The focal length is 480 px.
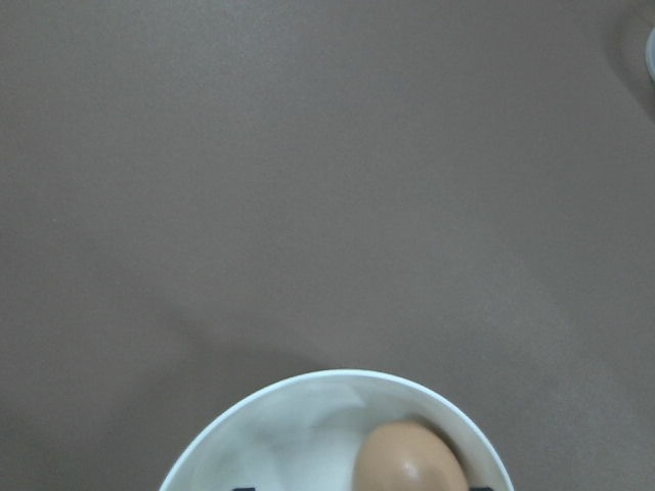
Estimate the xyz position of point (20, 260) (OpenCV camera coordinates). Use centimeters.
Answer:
(-11.4, 0.4, 17.7)

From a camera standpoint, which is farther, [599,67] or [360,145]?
[599,67]

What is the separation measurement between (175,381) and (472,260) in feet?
0.433

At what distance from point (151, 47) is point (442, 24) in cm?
12.6

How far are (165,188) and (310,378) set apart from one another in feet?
0.310

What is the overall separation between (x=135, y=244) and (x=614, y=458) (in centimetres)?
22.6

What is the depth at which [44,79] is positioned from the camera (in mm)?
183

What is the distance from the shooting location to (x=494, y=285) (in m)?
0.208

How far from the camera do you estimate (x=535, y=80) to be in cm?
22.0

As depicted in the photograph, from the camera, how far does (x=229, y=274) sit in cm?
18.9

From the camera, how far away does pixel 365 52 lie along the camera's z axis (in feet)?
0.678

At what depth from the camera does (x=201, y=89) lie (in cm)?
19.3

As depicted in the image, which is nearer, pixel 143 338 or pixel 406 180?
pixel 143 338

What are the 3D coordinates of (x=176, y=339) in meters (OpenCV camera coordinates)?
(-0.059, 0.035, 0.184)

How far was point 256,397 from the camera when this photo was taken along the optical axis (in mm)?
146

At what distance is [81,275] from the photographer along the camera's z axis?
180mm

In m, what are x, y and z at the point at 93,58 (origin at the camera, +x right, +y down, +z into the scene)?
(-0.092, -0.075, 0.187)

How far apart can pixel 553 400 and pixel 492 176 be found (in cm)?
10.2

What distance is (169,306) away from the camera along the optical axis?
18.4 centimetres

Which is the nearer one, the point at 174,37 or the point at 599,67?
the point at 174,37

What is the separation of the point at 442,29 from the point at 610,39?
0.086 metres
